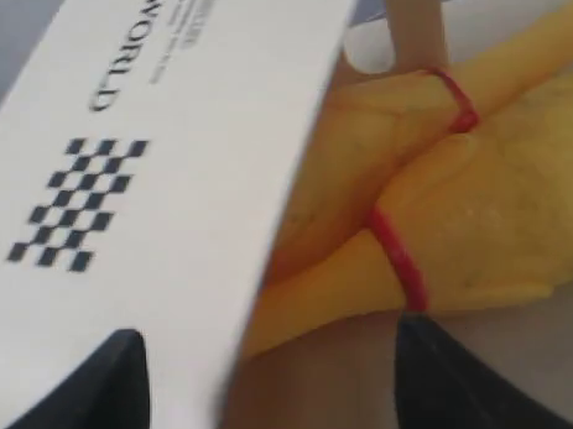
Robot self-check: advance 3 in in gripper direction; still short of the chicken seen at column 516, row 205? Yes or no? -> Yes.
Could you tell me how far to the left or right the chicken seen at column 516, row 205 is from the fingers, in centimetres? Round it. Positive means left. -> -10
